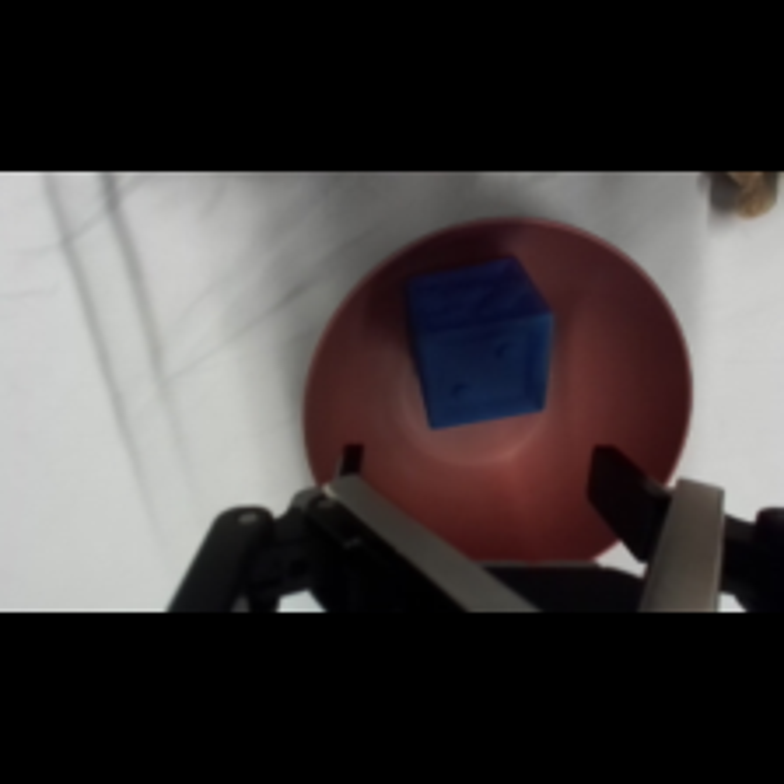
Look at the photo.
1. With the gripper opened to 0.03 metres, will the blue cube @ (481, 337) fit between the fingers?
no
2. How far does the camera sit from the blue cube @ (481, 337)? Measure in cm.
17.1
